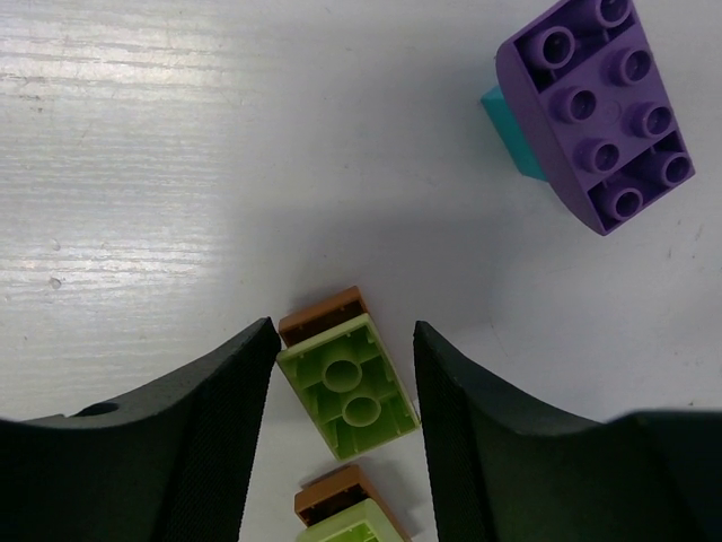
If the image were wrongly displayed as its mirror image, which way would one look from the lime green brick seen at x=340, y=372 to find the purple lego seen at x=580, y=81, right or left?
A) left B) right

A

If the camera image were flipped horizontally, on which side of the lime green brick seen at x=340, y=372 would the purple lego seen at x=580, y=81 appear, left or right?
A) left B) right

A

